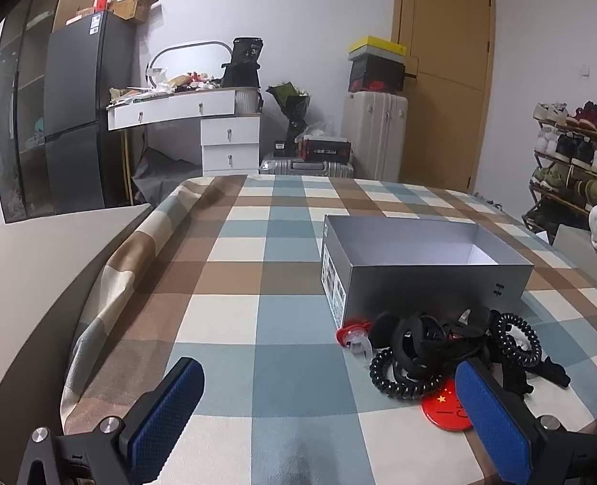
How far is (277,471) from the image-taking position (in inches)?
4.66

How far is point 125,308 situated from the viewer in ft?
0.768

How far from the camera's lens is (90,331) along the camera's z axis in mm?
178

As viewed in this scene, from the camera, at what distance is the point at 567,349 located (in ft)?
0.608

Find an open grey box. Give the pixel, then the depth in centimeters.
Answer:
[425, 283], 20.0 centimeters

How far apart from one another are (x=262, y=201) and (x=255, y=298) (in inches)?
11.38

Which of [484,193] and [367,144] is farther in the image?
[484,193]

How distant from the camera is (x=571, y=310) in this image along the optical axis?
0.242m

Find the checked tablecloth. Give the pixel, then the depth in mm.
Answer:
(280, 314), 241 mm

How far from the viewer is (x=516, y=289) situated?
0.695ft

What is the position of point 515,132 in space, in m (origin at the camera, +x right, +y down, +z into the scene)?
(1.573, -0.889, 1.663)

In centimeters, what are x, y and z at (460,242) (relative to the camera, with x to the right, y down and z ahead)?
(17.9, -0.4, 29.5)

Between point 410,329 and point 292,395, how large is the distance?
0.085 m

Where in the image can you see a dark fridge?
(79, 118)

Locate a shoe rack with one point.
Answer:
(583, 152)

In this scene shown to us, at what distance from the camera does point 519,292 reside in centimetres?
21.5

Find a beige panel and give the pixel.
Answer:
[17,296]

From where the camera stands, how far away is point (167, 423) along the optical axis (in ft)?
0.235

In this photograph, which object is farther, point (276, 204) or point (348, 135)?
point (348, 135)

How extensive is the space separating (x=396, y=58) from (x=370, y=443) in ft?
6.277

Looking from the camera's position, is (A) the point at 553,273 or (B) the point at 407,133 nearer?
(A) the point at 553,273

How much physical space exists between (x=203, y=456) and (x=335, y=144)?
1456 mm

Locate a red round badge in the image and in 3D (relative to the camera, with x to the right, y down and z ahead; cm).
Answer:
(441, 405), at (8.8, 10.0, 14.7)
